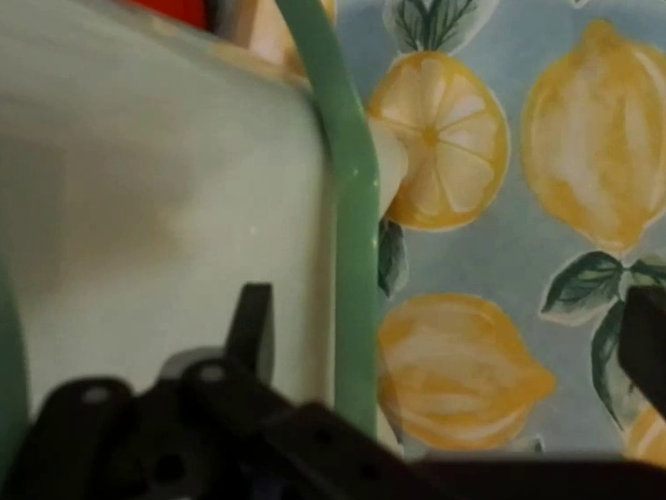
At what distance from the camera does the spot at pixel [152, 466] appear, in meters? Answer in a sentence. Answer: The distance from the camera to the spot at pixel [152, 466] is 0.113 m.
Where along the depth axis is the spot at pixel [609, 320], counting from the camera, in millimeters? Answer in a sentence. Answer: In camera coordinates, the spot at pixel [609, 320] has a depth of 254 mm.
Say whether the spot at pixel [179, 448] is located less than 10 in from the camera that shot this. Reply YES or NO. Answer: YES
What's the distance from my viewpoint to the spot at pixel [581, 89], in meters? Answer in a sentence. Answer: The depth of the spot at pixel [581, 89] is 0.257 m.
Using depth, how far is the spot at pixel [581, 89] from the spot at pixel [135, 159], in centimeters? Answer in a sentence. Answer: From the spot at pixel [581, 89] to the spot at pixel [135, 159] it is 18.1 cm.
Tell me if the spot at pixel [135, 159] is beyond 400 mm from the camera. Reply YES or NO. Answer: NO
